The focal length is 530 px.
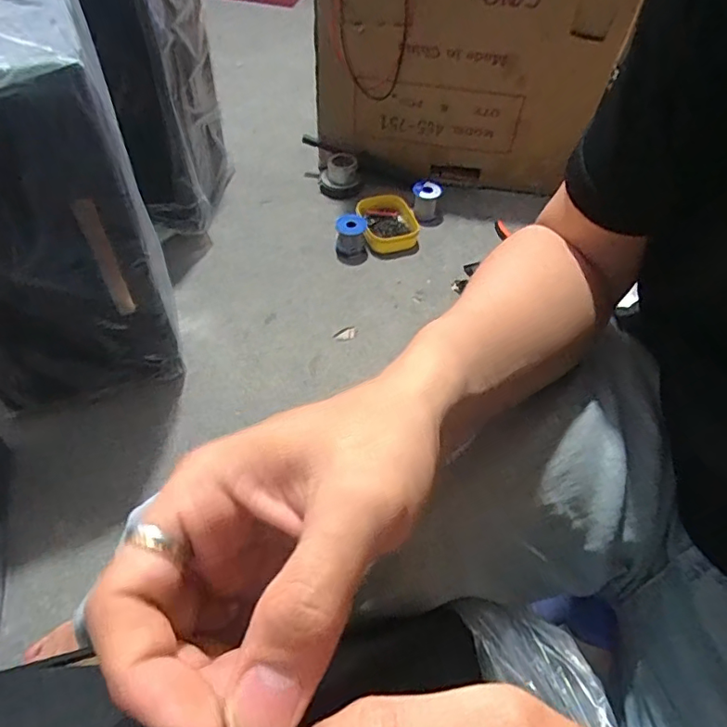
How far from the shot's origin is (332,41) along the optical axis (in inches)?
42.92

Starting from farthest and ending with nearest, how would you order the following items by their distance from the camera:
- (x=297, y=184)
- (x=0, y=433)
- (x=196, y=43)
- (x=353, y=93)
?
1. (x=297, y=184)
2. (x=353, y=93)
3. (x=196, y=43)
4. (x=0, y=433)

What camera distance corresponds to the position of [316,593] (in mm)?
136

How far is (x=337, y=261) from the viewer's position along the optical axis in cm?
112.2

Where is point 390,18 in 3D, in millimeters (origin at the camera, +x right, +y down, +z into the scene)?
(53, -668, 1030)

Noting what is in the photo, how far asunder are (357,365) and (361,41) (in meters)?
0.662

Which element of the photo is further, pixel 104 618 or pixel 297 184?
pixel 297 184

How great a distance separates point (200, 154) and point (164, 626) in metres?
1.136

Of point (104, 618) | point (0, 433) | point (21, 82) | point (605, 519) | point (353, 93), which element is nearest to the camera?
point (104, 618)

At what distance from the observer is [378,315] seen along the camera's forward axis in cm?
102.7

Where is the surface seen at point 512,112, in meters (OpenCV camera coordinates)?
(0.317, -0.535, 1.135)

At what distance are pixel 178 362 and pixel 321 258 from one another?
390 mm

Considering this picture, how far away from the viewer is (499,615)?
32.9 centimetres

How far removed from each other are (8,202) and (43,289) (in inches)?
4.88

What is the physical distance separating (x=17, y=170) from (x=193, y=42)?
596 mm

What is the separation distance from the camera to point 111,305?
76.6cm

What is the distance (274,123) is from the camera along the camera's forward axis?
4.896 ft

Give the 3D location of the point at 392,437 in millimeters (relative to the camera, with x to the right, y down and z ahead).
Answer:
(9, 24, 172)

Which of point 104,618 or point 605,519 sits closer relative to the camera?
point 104,618

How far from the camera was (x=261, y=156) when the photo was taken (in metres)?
1.367

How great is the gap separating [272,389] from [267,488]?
2.564 ft

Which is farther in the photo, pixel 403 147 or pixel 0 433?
pixel 403 147

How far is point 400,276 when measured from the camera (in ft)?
3.602
